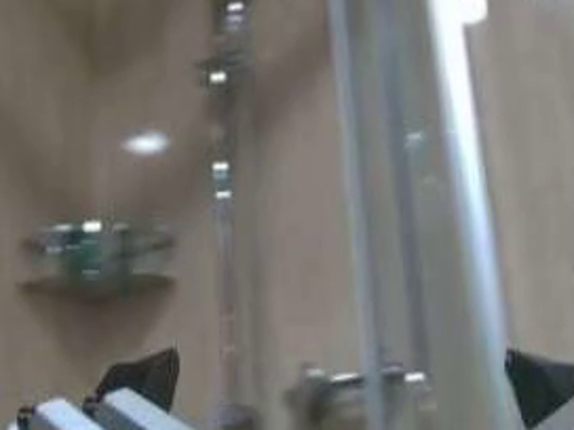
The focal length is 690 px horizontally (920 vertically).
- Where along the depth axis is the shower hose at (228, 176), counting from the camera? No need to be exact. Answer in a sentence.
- It's 1.4 m away.
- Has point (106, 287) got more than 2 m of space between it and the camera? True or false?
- false
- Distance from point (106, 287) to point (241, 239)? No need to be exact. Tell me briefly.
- About 0.3 m apart.
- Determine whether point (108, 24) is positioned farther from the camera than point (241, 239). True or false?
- true
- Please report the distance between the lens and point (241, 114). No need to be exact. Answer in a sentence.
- I'd say 1.4 m.
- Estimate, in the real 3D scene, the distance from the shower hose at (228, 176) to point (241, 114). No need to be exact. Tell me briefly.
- Around 0.1 m.
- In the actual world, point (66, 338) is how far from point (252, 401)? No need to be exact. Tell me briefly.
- About 0.4 m apart.
